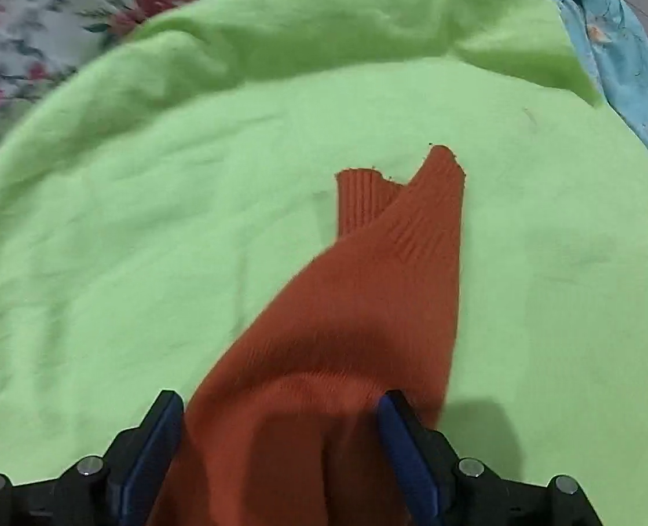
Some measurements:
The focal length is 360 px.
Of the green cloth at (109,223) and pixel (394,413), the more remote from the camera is the green cloth at (109,223).
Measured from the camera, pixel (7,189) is 5.4 in away.
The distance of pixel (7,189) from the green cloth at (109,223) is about 2.9 in.
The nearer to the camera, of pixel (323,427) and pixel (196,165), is pixel (323,427).
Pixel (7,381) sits 5.0 in from the camera.
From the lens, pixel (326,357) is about 4.9 in away.
